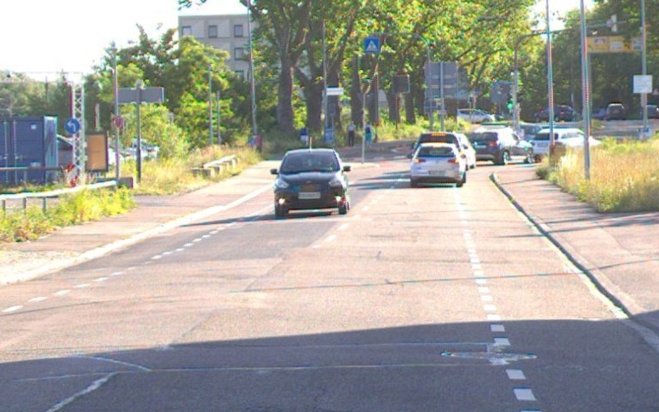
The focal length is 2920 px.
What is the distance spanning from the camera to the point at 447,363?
22.8m

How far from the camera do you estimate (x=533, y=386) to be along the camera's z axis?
67.5 feet

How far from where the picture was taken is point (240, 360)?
22.7 m

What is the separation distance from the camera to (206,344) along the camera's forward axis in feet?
83.2

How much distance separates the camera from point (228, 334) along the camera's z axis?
87.5 feet

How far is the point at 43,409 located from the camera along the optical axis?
18028 millimetres

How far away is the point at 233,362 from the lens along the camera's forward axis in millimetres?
22520

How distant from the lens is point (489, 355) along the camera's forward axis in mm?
24319

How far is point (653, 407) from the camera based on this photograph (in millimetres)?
19262
